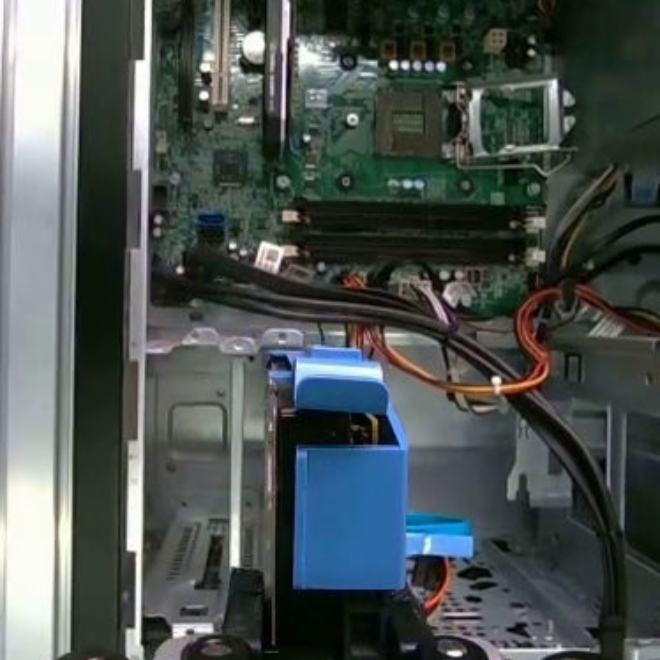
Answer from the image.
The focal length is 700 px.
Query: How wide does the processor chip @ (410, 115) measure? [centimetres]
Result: Around 4.1 centimetres, I'd say.
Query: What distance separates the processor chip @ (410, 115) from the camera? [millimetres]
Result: It's roughly 432 millimetres from the lens.
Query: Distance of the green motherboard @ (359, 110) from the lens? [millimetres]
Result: Estimated at 432 millimetres.
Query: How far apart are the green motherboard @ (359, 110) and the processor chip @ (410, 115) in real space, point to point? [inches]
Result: Just about 1.3 inches.
